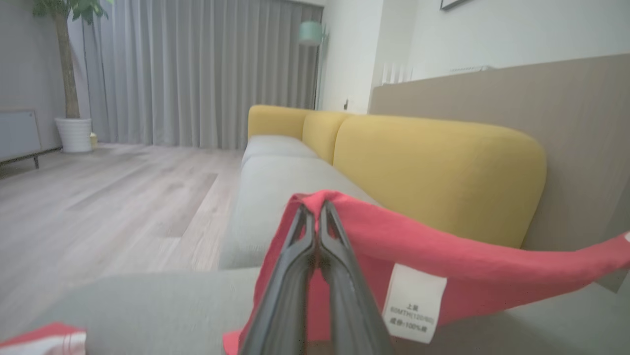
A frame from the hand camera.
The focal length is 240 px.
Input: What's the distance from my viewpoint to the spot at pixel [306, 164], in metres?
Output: about 1.42 meters
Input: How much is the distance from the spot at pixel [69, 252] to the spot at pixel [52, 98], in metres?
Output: about 2.52 meters
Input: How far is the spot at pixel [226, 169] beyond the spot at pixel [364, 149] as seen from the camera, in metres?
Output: about 1.32 meters
